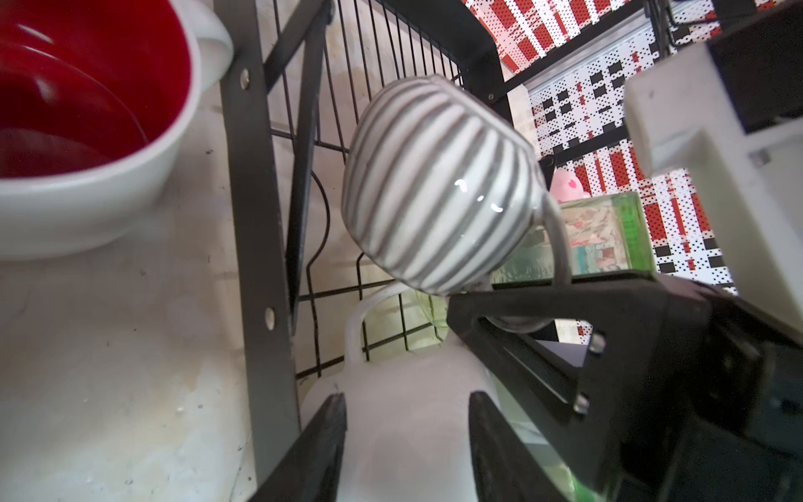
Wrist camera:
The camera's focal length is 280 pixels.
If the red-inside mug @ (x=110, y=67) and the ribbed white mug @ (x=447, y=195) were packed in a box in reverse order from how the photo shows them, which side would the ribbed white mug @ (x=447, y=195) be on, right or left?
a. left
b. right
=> a. left
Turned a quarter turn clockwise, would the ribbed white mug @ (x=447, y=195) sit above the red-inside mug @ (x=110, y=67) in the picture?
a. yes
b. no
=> b. no
